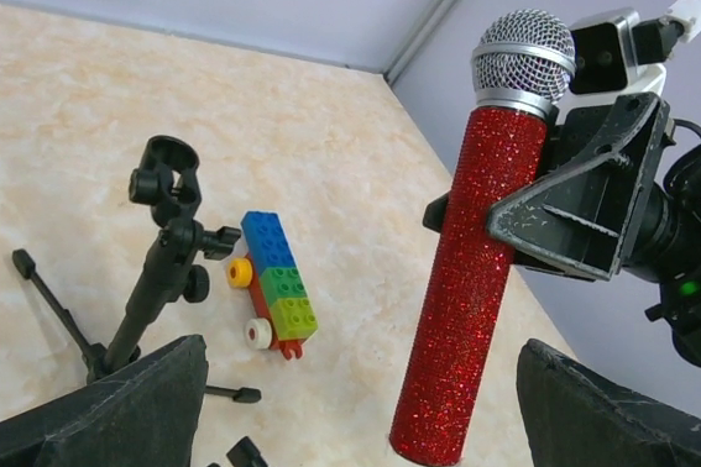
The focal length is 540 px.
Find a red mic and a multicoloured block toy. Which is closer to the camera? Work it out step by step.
Red mic: pixel (523, 66), depth: about 25.6 cm
Multicoloured block toy: pixel (265, 273), depth: about 48.0 cm
Depths: 25.6 < 48.0
Closer to the camera: red mic
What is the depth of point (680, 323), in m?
0.351
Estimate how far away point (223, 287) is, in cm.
49.6
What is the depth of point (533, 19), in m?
0.259
